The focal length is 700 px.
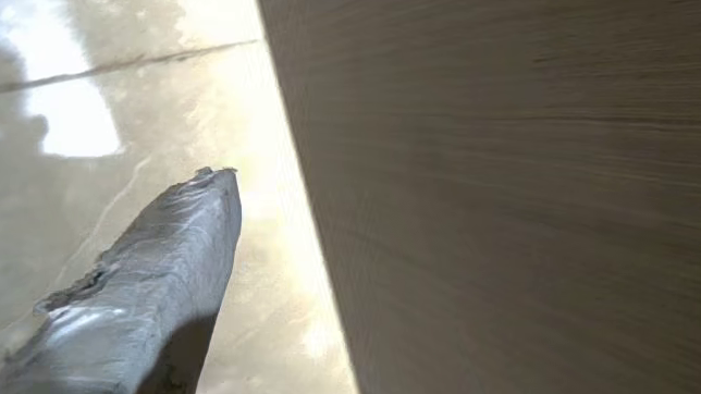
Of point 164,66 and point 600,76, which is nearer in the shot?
point 600,76

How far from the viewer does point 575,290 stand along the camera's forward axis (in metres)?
0.16

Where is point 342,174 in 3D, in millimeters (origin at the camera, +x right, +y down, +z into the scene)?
(-2, -8, 262)

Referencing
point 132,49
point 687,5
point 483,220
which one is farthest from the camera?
point 132,49

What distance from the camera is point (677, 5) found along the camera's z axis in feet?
0.38

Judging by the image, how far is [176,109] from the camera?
0.46m

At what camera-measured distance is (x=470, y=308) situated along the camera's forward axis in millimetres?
205

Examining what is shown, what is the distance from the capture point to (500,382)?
0.20 metres

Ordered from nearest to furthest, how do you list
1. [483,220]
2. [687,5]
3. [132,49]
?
[687,5] → [483,220] → [132,49]

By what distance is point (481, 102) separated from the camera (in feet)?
0.56

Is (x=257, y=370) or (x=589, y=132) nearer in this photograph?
(x=589, y=132)

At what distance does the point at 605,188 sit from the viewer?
14.2 cm

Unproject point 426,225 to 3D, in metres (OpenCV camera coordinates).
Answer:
(0.023, 0.009, 0.214)

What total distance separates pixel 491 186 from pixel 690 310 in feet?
0.20

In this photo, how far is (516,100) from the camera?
0.522ft

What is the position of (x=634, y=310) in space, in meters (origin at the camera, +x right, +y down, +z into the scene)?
(0.061, 0.025, 0.144)

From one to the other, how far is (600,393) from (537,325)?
0.02m

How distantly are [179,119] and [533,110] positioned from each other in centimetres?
34.0

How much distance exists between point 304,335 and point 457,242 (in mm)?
339

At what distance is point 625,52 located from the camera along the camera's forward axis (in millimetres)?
127

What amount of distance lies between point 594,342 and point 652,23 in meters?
0.08

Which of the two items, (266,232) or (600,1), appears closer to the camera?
(600,1)

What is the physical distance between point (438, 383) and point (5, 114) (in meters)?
0.31
